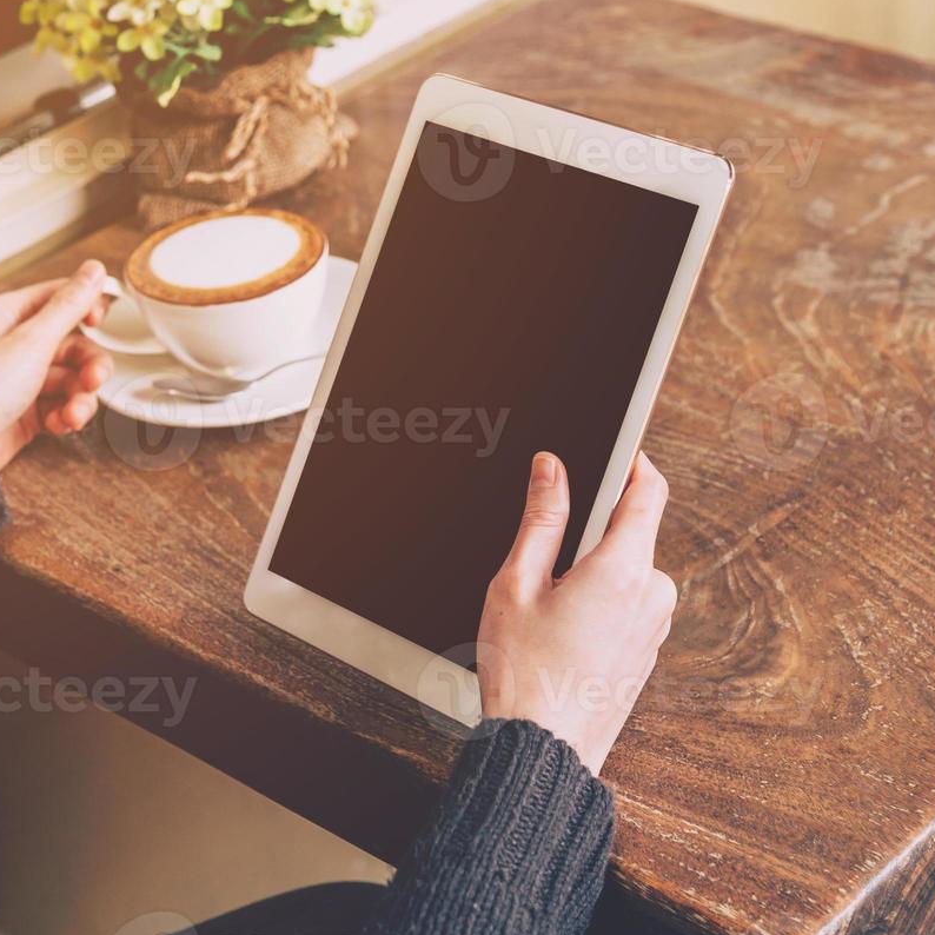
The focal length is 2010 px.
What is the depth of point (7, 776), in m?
1.234
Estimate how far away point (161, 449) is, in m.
0.993
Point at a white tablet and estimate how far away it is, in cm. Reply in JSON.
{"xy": [481, 376], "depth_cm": 87.1}
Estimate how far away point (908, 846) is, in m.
0.773
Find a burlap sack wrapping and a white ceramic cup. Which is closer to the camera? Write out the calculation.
Burlap sack wrapping: pixel (233, 139), depth: about 113.1 cm
White ceramic cup: pixel (226, 292), depth: about 96.6 cm
Depths: 96.6 < 113.1
Closer to the camera: white ceramic cup
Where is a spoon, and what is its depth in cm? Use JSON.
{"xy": [216, 383], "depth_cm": 100.7}
